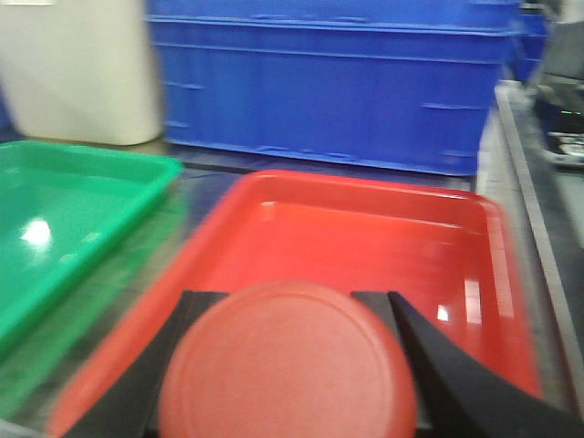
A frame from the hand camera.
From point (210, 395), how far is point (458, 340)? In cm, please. 29.0
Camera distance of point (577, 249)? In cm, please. 37.8
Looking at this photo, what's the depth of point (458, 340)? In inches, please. 12.7
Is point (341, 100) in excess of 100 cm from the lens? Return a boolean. False
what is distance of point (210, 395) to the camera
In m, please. 0.073
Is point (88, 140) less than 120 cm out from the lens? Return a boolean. True
